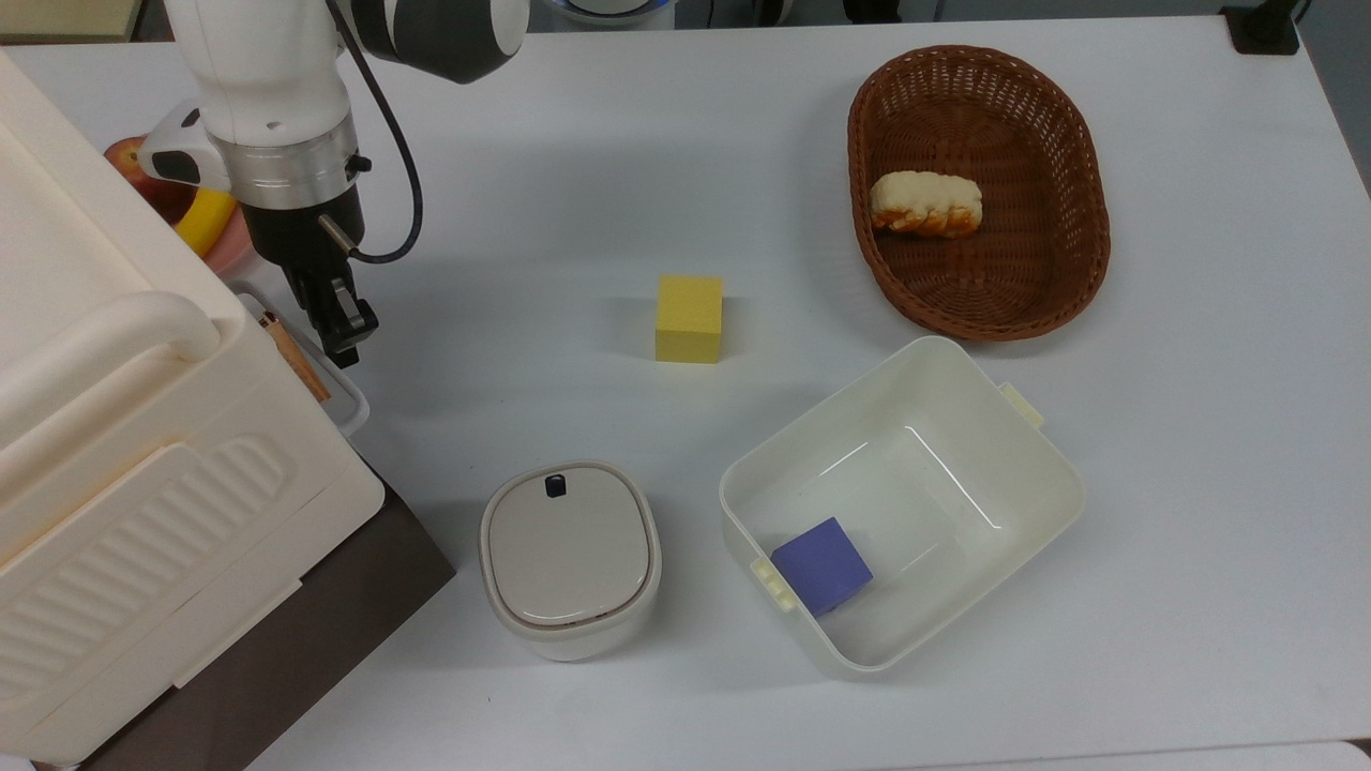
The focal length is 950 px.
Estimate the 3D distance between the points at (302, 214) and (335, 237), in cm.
2.5
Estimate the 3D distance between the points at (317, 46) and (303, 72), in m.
0.017
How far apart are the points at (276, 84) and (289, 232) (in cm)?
11.2
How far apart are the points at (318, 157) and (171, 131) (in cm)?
10.0
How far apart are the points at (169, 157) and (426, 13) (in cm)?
18.5
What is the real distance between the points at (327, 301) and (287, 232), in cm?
6.3
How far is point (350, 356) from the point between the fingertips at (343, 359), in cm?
2.2
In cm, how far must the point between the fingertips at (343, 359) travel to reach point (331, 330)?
5.4
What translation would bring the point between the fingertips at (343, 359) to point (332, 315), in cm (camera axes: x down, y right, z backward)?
-3.1, 1.3, 5.9
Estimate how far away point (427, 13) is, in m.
0.559
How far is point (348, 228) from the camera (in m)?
0.641
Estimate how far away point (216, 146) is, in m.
0.570
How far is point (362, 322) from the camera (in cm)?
66.9
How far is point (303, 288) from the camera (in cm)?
66.9
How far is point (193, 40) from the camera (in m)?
0.512
